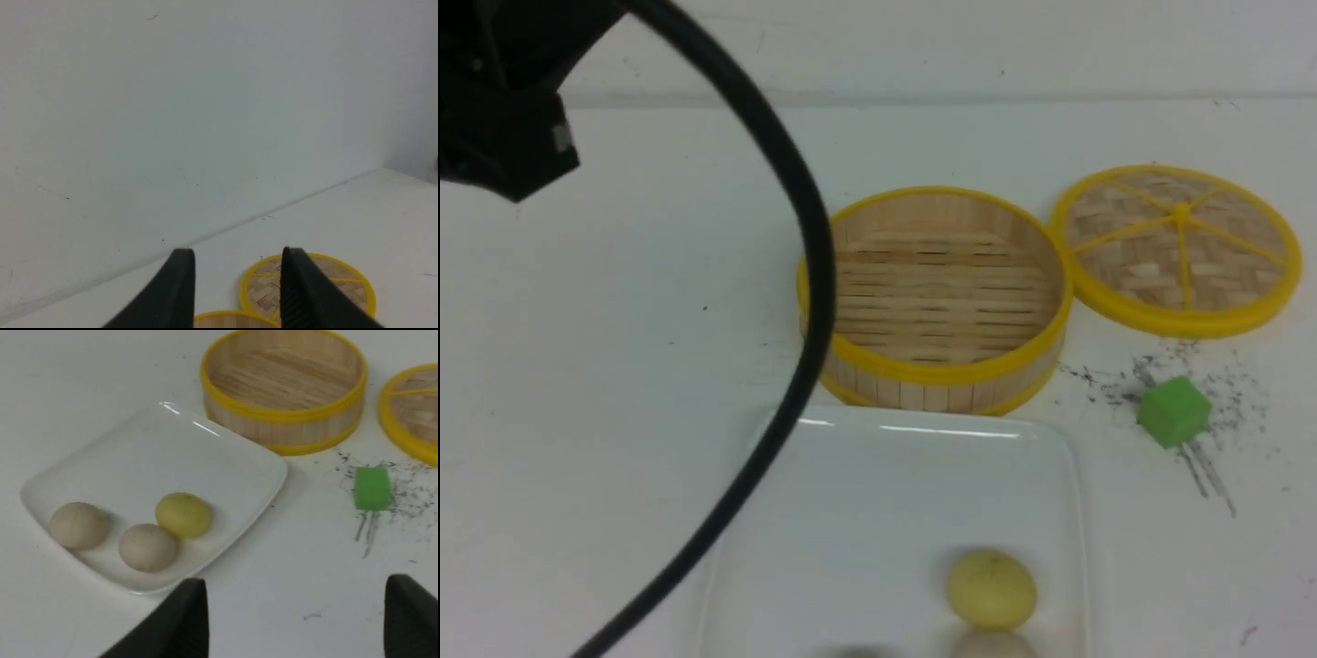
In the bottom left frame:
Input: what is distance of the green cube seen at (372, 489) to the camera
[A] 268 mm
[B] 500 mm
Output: [B]
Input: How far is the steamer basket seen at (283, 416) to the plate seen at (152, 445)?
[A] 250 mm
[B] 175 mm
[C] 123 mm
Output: [B]
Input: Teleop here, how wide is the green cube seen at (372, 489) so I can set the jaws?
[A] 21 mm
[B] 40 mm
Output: [B]
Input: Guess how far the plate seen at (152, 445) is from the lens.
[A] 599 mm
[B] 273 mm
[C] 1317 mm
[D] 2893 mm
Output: [A]
